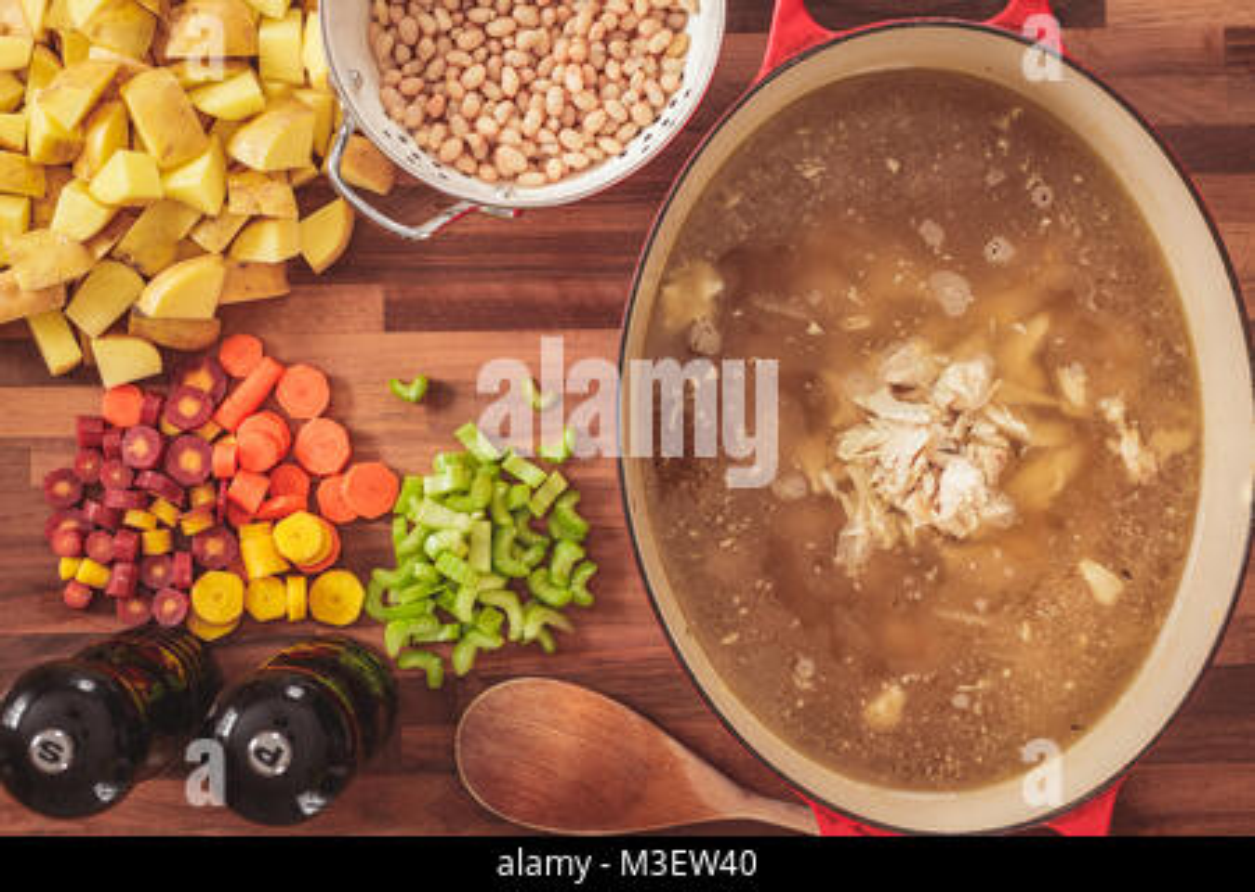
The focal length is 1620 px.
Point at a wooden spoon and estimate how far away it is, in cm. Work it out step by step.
Pixel: (592, 767)
Opposite edges: (458, 731), (815, 826)
Apparent size = sqrt((815 - 458)**2 + (826 - 731)**2) = 369 px
Physical size ~ 16.9 cm
Distance from the camera = focal length * physical size / apparent size = 1620 * 16.9 / 369 = 74.2 cm
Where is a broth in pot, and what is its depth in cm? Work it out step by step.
Pixel: (930, 427)
Opposite edges: (918, 71), (946, 784)
Apparent size = sqrt((946 - 918)**2 + (784 - 71)**2) = 714 px
Physical size ~ 30.9 cm
Distance from the camera = focal length * physical size / apparent size = 1620 * 30.9 / 714 = 70.1 cm
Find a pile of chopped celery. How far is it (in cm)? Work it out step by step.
Pixel: (481, 558)
Opposite edges: (402, 667), (564, 450)
Apparent size = sqrt((564 - 402)**2 + (667 - 450)**2) = 271 px
Physical size ~ 12.5 cm
Distance from the camera = focal length * physical size / apparent size = 1620 * 12.5 / 271 = 74.7 cm
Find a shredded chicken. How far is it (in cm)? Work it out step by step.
Pixel: (924, 455)
Opposite edges: (854, 575), (983, 355)
Apparent size = sqrt((983 - 854)**2 + (575 - 355)**2) = 255 px
Physical size ~ 11.0 cm
Distance from the camera = focal length * physical size / apparent size = 1620 * 11.0 / 255 = 69.9 cm
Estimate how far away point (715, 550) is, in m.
0.70
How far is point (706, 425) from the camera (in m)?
0.69
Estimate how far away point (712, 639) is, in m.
0.70
